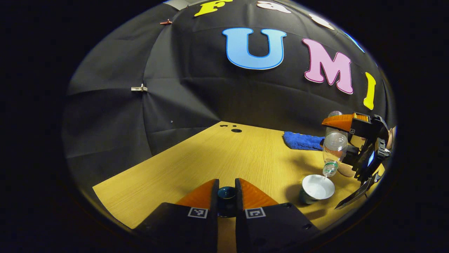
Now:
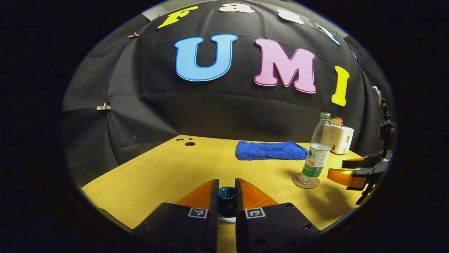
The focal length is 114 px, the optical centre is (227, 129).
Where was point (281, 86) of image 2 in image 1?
[326, 84]
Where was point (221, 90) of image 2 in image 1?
[274, 80]
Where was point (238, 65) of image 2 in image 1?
[288, 60]
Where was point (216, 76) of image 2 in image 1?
[270, 66]
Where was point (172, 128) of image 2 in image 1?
[213, 114]
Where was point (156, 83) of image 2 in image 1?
[203, 67]
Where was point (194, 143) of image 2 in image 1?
[240, 130]
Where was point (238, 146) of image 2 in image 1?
[286, 136]
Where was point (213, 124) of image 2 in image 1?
[262, 113]
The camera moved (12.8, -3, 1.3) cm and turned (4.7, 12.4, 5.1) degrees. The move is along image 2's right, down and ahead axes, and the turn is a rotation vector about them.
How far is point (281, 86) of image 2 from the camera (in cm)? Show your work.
Match in image 1: (326, 84)
Lens distortion: too large to triangulate
Depth: about 48.1 cm
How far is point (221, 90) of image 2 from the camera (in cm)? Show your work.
Match in image 1: (274, 80)
Lens distortion: too large to triangulate
Depth: about 53.4 cm
